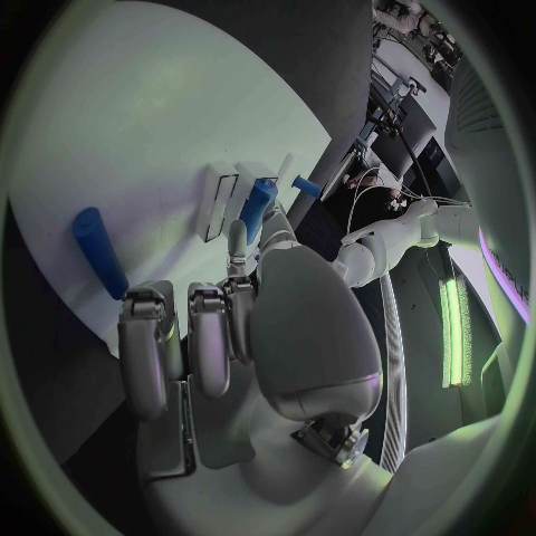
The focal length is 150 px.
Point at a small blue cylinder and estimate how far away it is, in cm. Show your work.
Position in the image: (265, 190)
Opposite edges: (244, 204), (262, 214)
Size in pixels = √((262 - 244)² + (214 - 204)²) = 21 px
Real size ≈ 1.8 cm
Depth = focal length × real size / size in pixels = 150 × 1.8 / 21 = 12.9 cm
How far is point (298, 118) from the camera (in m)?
0.126
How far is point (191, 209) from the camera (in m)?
0.103
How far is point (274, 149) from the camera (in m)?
0.135
